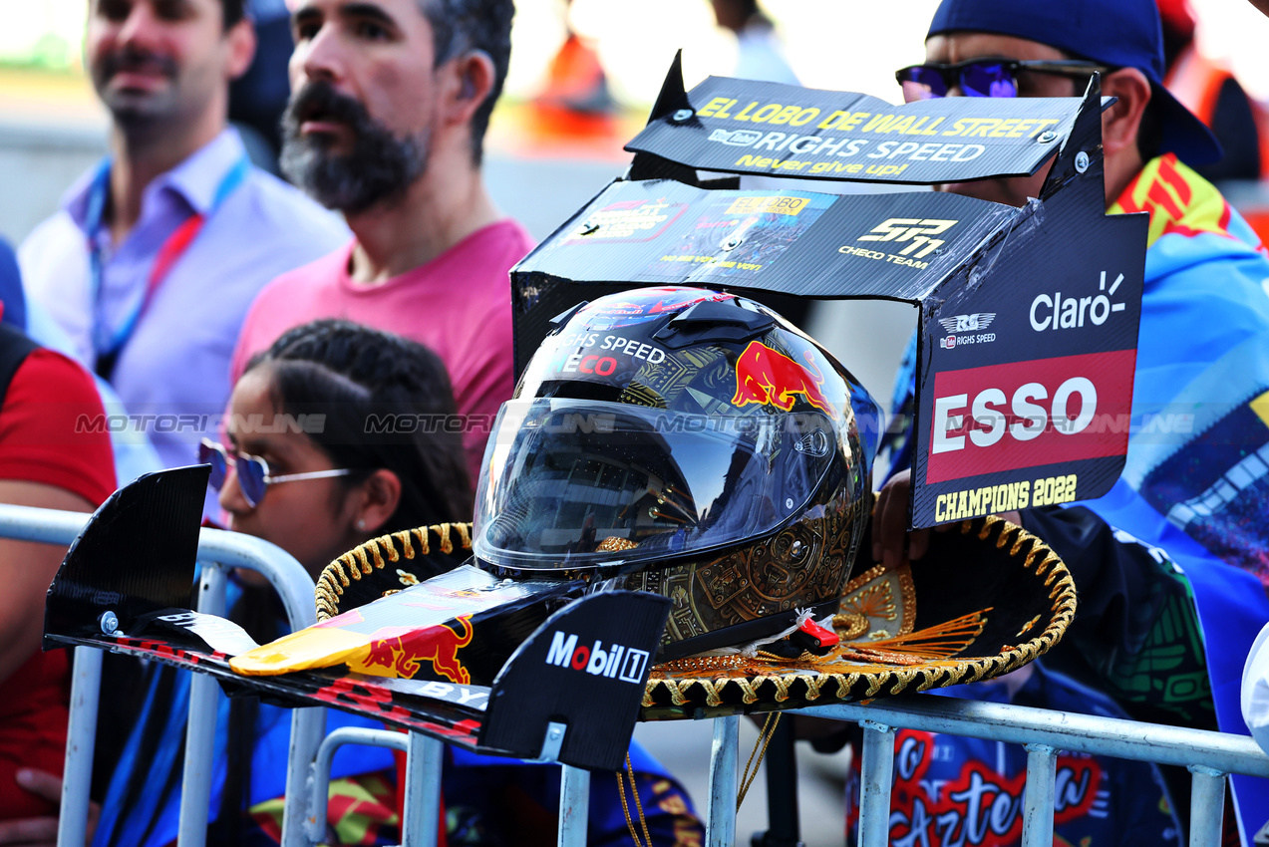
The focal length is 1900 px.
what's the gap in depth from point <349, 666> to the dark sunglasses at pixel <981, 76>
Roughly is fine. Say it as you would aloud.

forty-six centimetres

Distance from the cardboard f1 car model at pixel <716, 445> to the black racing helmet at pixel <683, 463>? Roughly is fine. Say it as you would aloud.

three centimetres

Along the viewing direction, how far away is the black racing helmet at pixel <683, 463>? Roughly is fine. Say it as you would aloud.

one hundred twenty-five centimetres

